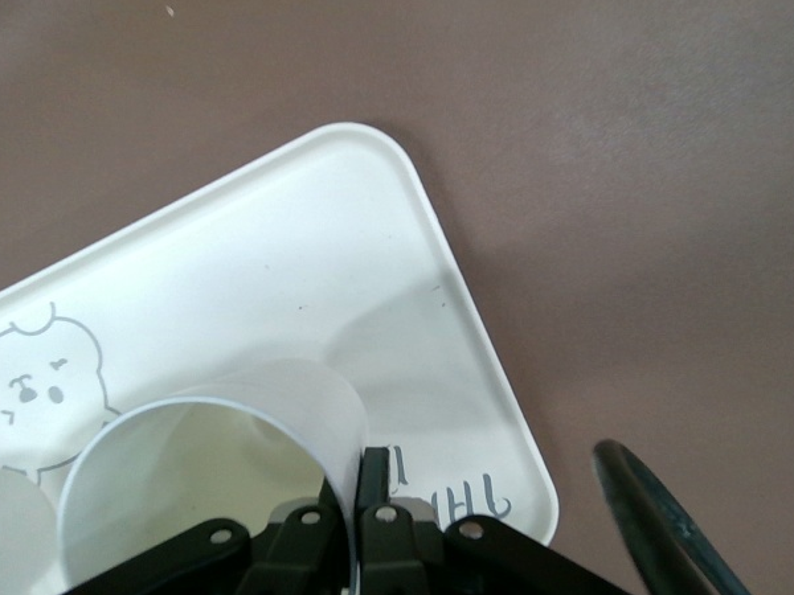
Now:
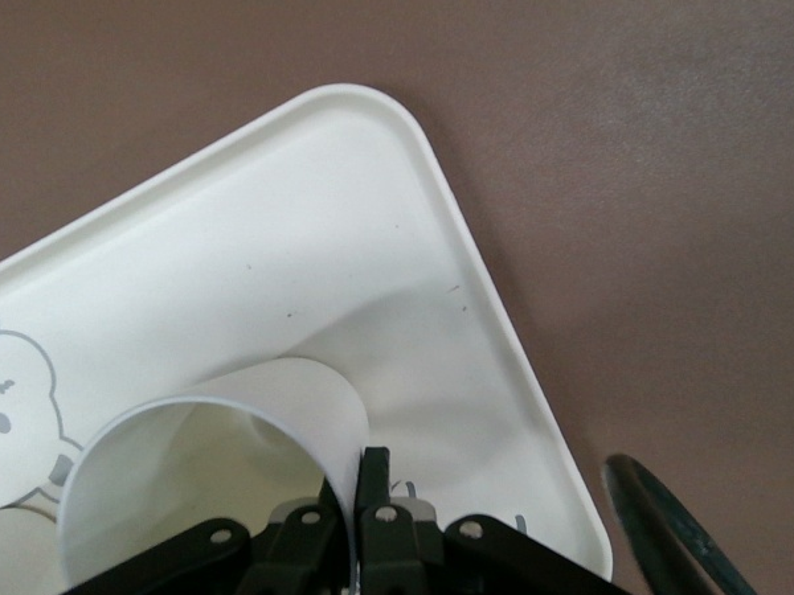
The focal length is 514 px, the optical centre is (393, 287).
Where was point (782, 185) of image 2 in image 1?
[699, 211]
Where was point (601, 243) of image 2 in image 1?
[555, 254]
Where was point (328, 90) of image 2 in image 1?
[335, 128]
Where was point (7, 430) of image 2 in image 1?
[60, 400]
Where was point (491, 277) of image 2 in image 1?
[466, 280]
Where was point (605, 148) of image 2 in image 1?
[559, 177]
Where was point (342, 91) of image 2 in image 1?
[345, 129]
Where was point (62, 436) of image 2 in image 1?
[107, 406]
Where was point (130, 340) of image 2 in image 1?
[166, 327]
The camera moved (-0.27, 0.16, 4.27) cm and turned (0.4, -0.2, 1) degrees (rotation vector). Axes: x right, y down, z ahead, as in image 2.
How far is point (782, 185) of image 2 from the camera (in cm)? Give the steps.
In image 1: (699, 211)
Lens distortion: small
Corrected for the turn = (699, 211) rotated by (-0.4, 0.2, -1) degrees = (700, 209)
Parallax in x = 700 - 782 = -82 px
Pixels from centre = 700 - 393 = 307 px
Depth = (focal length * move right - pixels from centre * move ahead) / parallax = (514 * (-0.27) - 307 * 4.27) / (-82) = (-138.78 - 1310.89) / (-82) = -1449.67 / (-82) = 17.7 cm
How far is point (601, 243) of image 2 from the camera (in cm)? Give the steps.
In image 1: (555, 254)
Lens distortion: small
Corrected for the turn = (555, 254) rotated by (-0.4, 0.2, -1) degrees = (556, 255)
Parallax in x = 556 - 601 = -45 px
Pixels from centre = 556 - 393 = 163 px
Depth = (focal length * move right - pixels from centre * move ahead) / parallax = (514 * (-0.27) - 163 * 4.27) / (-45) = (-138.78 - 696.01) / (-45) = -834.79 / (-45) = 18.6 cm
